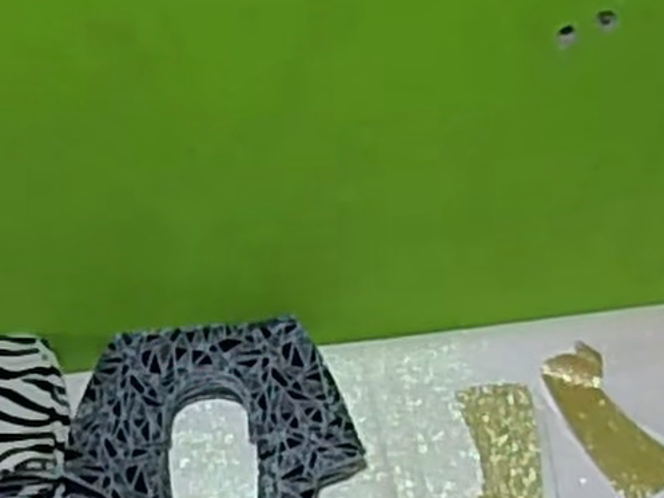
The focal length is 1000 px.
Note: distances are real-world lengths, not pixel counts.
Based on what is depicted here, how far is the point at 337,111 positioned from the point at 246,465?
10.26 inches

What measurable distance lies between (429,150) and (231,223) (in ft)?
0.490

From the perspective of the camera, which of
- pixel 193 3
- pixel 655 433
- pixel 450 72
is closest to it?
pixel 193 3

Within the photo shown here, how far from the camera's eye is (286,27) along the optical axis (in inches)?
24.43

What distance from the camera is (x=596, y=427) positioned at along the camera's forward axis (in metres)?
0.745

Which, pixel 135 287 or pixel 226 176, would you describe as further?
pixel 135 287

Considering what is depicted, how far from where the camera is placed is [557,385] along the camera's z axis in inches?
30.40

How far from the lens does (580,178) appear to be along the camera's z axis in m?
0.730

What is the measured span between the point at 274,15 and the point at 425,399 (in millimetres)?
317

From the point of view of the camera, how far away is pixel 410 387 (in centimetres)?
77.5

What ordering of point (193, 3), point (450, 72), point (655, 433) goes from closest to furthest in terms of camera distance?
point (193, 3) → point (450, 72) → point (655, 433)

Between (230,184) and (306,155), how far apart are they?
0.188 ft

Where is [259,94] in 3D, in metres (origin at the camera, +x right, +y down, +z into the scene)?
(-0.047, -0.101, 0.649)

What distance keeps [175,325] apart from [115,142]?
176mm

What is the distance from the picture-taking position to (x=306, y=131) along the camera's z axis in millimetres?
675

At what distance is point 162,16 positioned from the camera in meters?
0.603

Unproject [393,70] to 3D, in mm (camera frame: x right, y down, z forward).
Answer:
(40, -116, 653)

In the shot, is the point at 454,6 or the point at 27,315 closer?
the point at 454,6

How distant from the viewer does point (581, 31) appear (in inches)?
25.38

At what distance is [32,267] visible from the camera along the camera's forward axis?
0.734m

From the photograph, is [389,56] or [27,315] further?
[27,315]

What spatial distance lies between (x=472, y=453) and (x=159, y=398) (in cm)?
23.0

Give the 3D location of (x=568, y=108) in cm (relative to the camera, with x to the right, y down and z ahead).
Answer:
(15.9, -9.5, 68.6)
